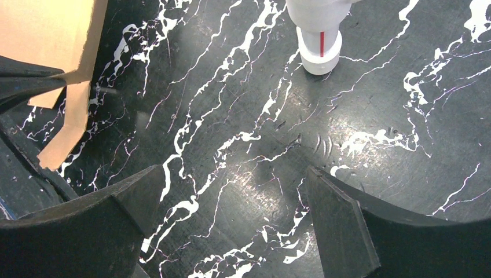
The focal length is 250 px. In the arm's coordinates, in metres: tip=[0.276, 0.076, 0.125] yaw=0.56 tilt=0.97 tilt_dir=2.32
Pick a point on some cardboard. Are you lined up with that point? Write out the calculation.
Cardboard: at (50, 28)
Spot straight below the gripper: (265, 166)
Gap right in the picture ≈ -0.269 m
Gap up in the picture ≈ 0.172 m
Picture right, in the arm's axes = (cos(yaw), sin(yaw)) = (cos(0.56), sin(0.56)) = (0.847, 0.531)
Picture up, in the arm's axes = (-sin(yaw), cos(yaw)) = (-0.531, 0.847)
Move = gap right × picture right + gap up × picture up = -0.269 × (0.847, 0.531) + 0.172 × (-0.531, 0.847) = (-0.319, 0.003) m
Goal = tip + move = (0.276, 0.076) + (-0.319, 0.003) = (-0.043, 0.079) m
Length of the move = √((-0.319)² + 0.003²) = 0.319 m
Lined up (within 0.02 m)? 0.319 ≥ 0.02, so no
